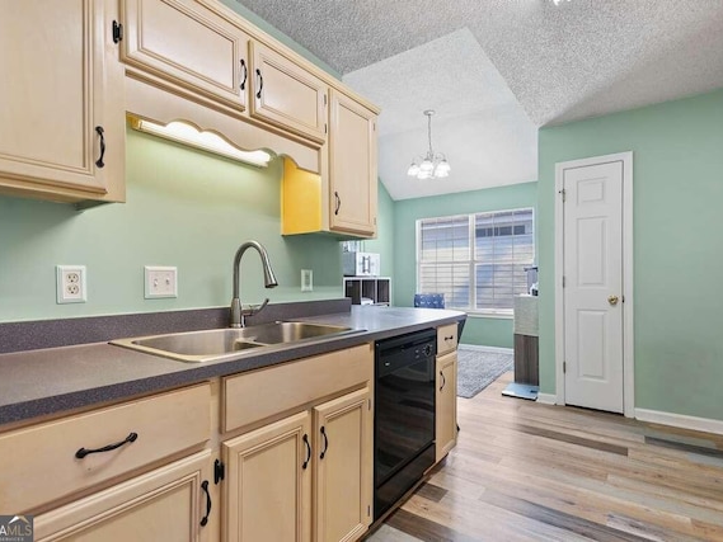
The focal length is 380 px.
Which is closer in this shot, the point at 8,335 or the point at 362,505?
the point at 8,335

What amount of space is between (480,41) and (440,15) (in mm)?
656

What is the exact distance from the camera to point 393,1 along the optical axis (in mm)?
2069

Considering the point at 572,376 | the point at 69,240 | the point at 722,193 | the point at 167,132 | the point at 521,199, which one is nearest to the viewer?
the point at 69,240

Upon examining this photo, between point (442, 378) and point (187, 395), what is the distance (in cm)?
153

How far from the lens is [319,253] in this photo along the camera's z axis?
232 cm

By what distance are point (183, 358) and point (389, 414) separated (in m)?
1.00

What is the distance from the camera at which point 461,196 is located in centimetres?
614

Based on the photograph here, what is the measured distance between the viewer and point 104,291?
4.47ft

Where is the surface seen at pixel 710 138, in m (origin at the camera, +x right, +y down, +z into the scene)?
(2.54, -0.96, 2.77)

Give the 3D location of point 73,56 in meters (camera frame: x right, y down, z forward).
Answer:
(-0.81, -0.60, 1.06)

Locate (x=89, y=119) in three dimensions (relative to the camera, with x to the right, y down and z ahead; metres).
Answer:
(-0.78, -0.43, 1.08)

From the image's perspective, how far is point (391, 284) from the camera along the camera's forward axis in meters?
6.84

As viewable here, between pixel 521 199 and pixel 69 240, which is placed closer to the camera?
pixel 69 240

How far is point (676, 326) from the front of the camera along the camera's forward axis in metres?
2.86

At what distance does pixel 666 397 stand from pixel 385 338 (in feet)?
8.55

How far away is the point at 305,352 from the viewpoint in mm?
1280

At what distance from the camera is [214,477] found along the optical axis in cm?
103

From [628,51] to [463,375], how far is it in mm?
3278

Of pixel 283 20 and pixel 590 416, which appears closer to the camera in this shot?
pixel 283 20

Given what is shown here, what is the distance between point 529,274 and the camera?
177 inches

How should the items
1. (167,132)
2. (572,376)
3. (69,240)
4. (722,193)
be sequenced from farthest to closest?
(572,376) > (722,193) > (167,132) > (69,240)

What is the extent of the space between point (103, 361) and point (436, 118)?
4.65 meters
